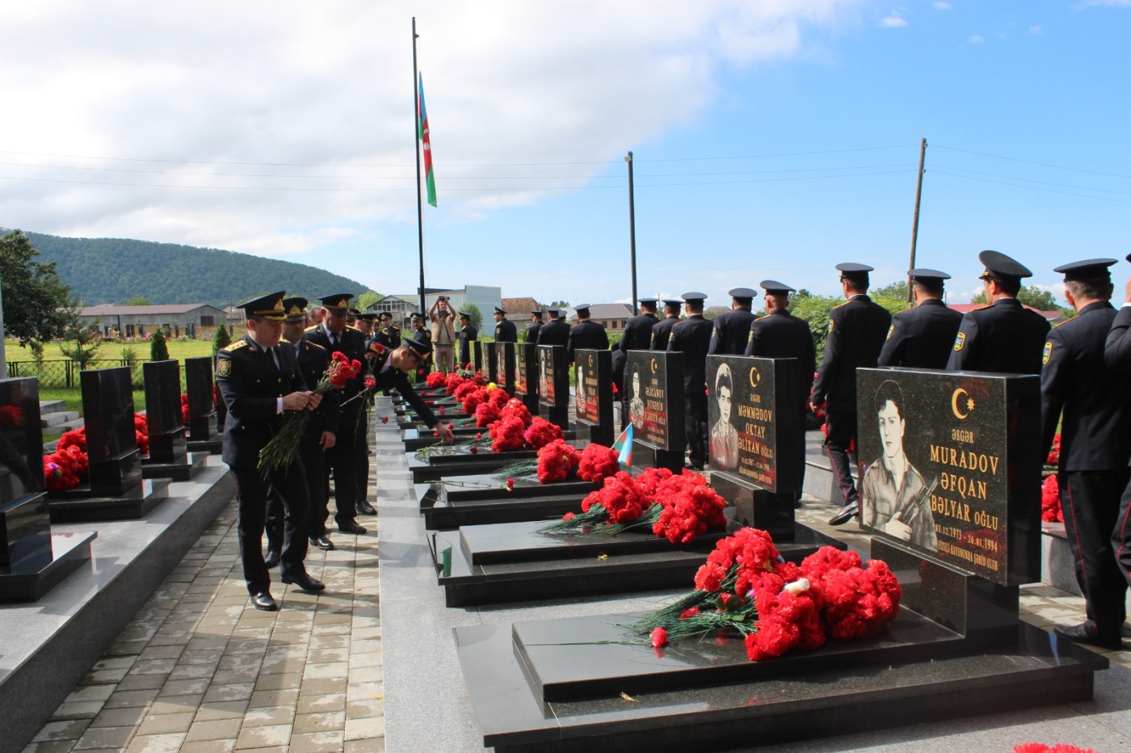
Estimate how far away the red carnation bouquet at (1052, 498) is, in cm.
522.3
